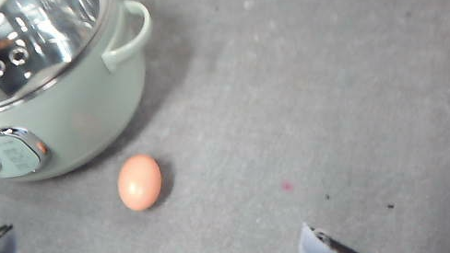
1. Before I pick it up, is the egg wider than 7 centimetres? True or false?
false
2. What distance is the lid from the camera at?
46.3 centimetres
